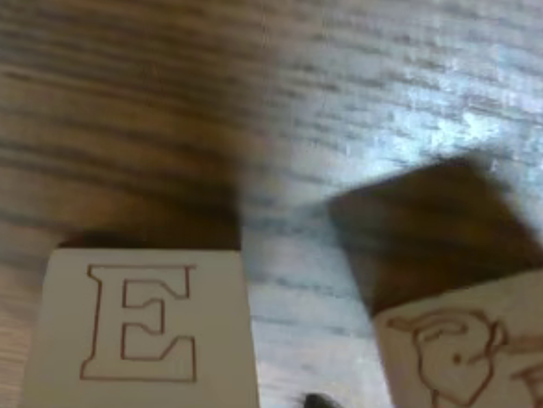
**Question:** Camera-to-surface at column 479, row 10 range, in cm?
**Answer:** The camera sees the surface at column 479, row 10 at a depth of 8 centimeters.

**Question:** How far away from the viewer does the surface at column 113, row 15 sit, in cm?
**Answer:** The distance between the camera and the surface at column 113, row 15 comes out to 7 centimeters.

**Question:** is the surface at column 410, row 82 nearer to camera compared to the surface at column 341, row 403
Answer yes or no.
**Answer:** Yes

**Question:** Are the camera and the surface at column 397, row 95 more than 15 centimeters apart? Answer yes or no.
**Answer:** No

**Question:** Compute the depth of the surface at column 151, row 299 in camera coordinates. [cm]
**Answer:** Looking through the camera, the surface at column 151, row 299 is about 8 centimeters away.

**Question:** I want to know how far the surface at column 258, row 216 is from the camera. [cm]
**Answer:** The distance between the lens and the surface at column 258, row 216 is 9 centimeters.

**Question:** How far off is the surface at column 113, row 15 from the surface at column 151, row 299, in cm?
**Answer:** The distance separating the surface at column 151, row 299 and the surface at column 113, row 15 is roughly 4 centimeters.

